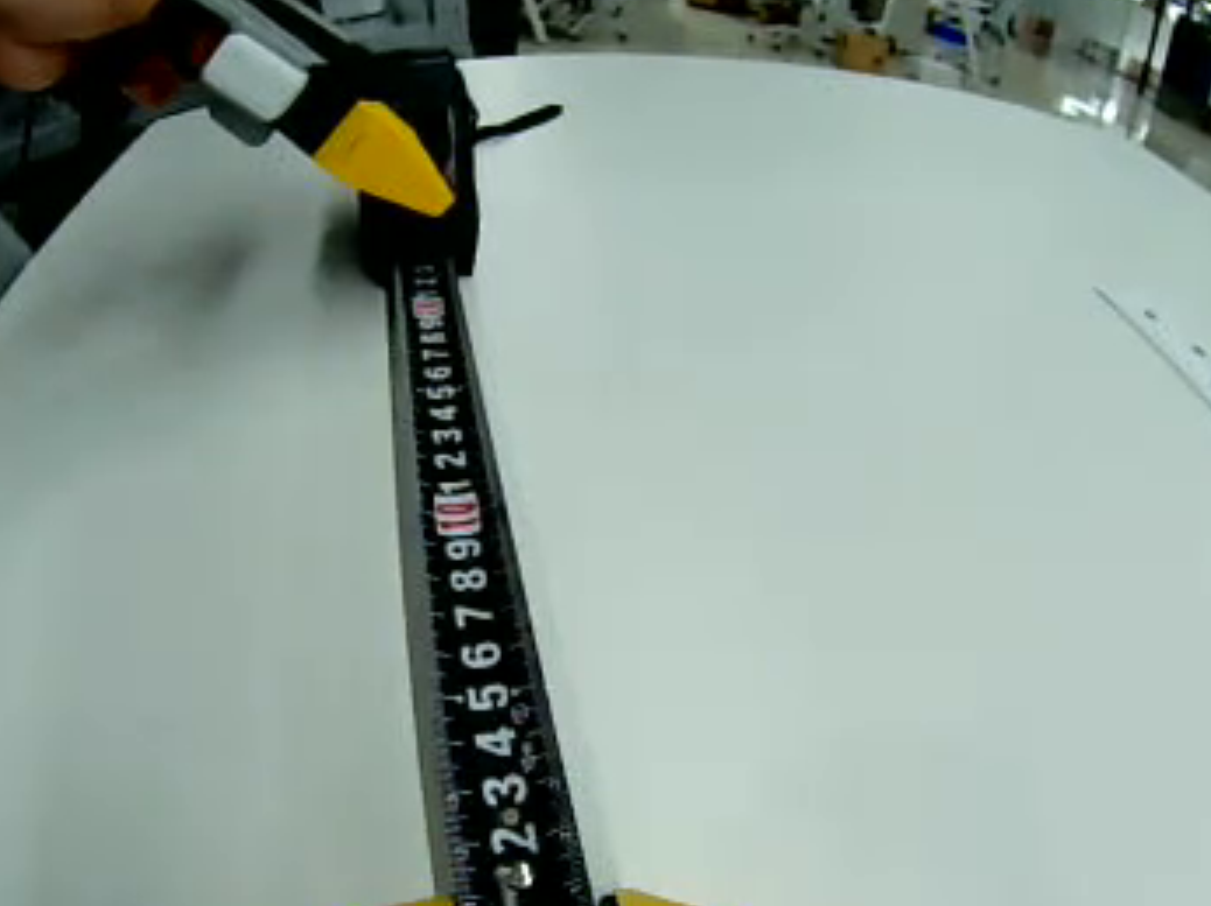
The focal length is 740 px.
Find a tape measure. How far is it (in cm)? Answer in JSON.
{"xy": [516, 883], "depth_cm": 11.3}
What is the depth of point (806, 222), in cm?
31.9
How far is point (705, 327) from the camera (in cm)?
25.2
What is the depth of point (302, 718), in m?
0.153
